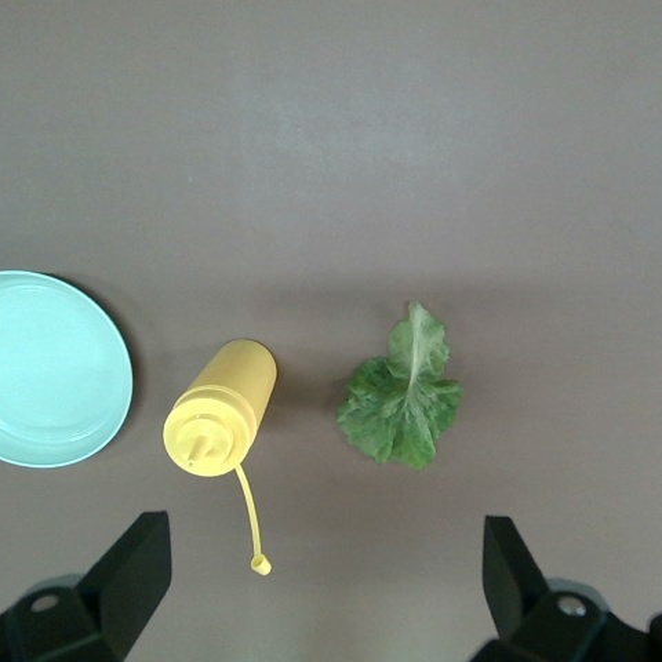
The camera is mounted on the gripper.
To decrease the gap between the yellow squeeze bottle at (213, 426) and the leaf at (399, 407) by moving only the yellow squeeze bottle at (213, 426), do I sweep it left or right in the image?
right
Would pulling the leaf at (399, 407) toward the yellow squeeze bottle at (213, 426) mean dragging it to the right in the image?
no
